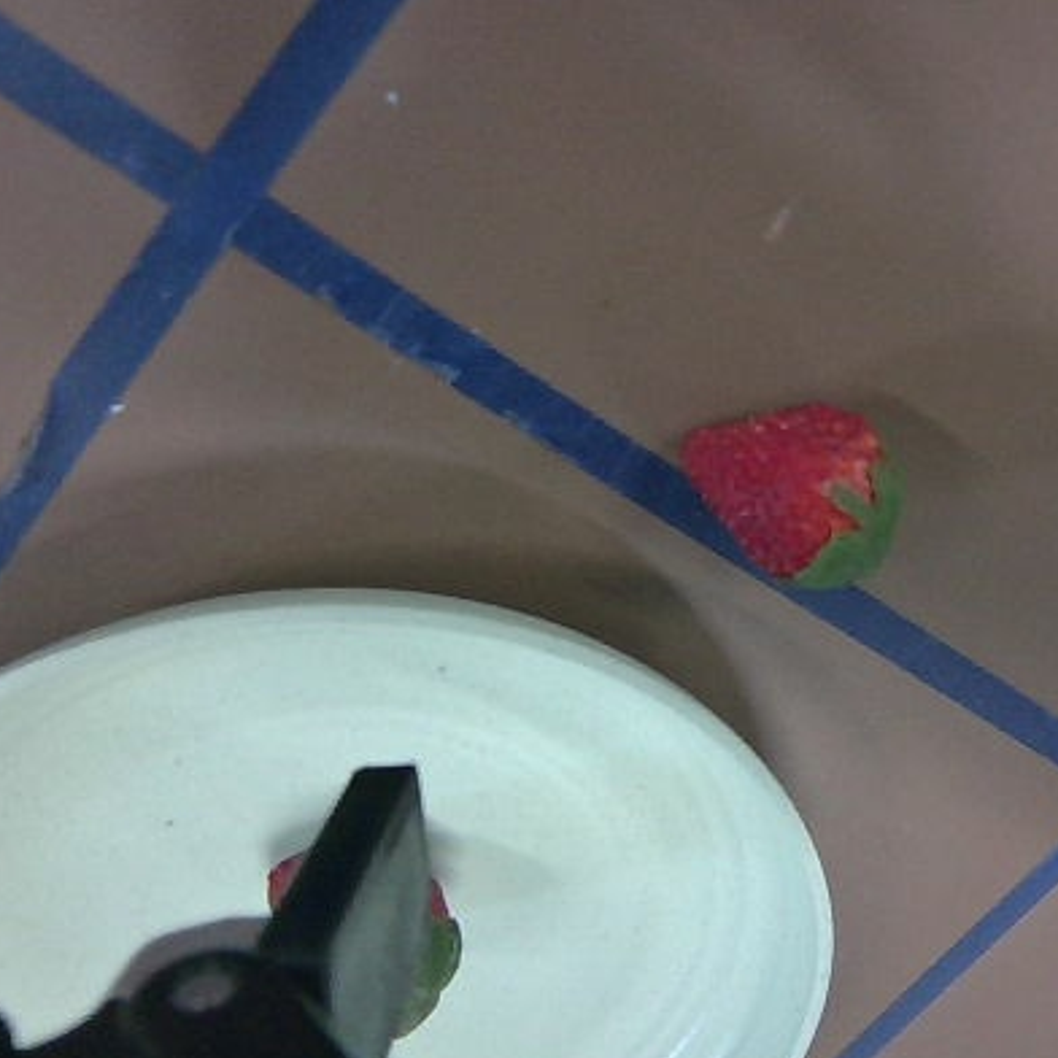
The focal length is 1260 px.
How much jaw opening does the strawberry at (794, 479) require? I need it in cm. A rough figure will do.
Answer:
3 centimeters.
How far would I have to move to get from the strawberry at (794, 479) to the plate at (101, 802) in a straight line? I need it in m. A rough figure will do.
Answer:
0.14 meters.
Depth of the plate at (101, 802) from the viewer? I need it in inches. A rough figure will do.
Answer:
9 inches.
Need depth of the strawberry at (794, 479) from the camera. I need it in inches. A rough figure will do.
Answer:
8 inches.
